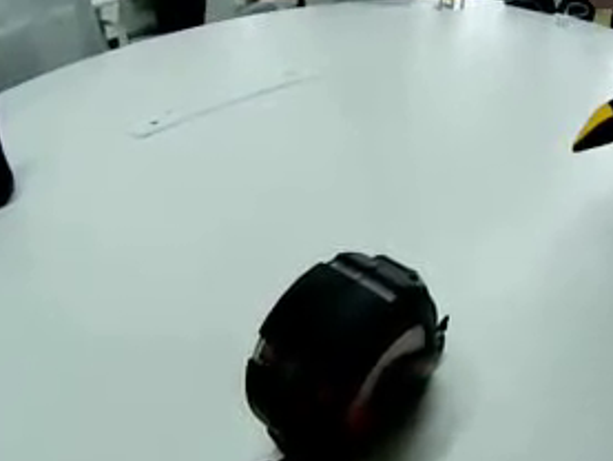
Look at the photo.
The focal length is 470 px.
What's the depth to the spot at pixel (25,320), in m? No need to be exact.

0.29 metres, roughly.

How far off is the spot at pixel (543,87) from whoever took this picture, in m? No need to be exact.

Roughly 0.66 metres from the viewpoint.

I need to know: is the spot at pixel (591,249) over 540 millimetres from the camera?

no

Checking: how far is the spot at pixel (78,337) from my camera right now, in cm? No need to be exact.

About 27 centimetres.

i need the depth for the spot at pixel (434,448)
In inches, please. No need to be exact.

I'd estimate 8 inches.

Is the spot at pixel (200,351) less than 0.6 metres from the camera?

yes

